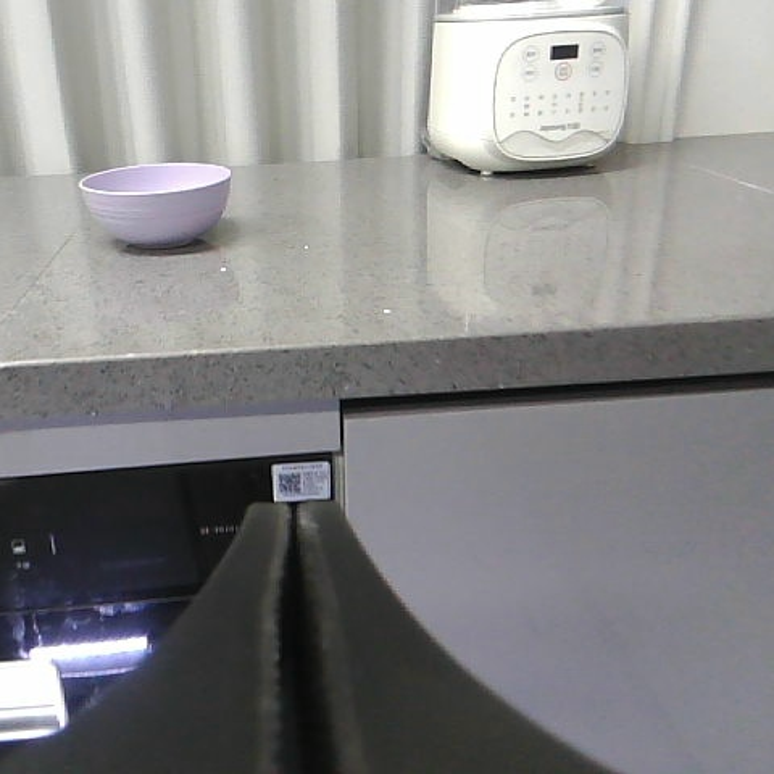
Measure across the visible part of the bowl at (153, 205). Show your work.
Real size ≈ 11.5 cm
Endpoints: (87, 205), (224, 205)
Size in the image = 224 - 87 = 137 px
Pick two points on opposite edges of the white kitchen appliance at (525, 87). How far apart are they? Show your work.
Real size ≈ 21.7 cm
Endpoints: (431, 87), (626, 87)
Size in the image = 626 - 431 = 195 px
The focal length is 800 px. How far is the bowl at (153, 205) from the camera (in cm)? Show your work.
Depth = focal length * real size / size in the image = 800 * 11.5 / 137 = 67.2 cm
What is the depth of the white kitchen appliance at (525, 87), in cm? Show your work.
Depth = focal length * real size / size in the image = 800 * 21.7 / 195 = 89.0 cm
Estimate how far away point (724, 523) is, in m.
0.580
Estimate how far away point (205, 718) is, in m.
0.066
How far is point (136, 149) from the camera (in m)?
1.080
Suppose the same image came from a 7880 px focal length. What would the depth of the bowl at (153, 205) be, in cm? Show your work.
Depth = focal length * real size / size in the image = 7880 * 11.5 / 137 = 661.5 cm
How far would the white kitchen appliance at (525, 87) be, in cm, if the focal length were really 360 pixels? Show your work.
Depth = focal length * real size / size in the image = 360 * 21.7 / 195 = 40.1 cm
